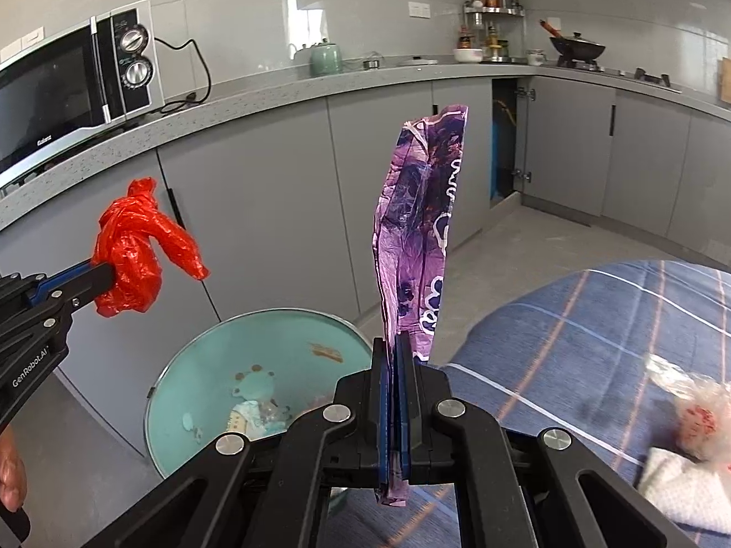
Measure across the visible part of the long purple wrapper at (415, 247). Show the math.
Physical size: about 3.2 cm
Opposite edges: (372, 241), (445, 252)
Size in the image = sqrt((445 - 372)^2 + (252 - 241)^2) = 74 px
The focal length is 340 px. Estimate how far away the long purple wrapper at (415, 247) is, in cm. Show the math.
Depth = focal length * physical size / size in the image = 340 * 3.2 / 74 = 14.7 cm
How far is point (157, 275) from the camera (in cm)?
18.4
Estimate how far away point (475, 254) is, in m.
1.45
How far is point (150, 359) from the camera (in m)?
0.60
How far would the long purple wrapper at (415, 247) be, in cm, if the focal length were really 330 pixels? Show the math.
Depth = focal length * physical size / size in the image = 330 * 3.2 / 74 = 14.3 cm
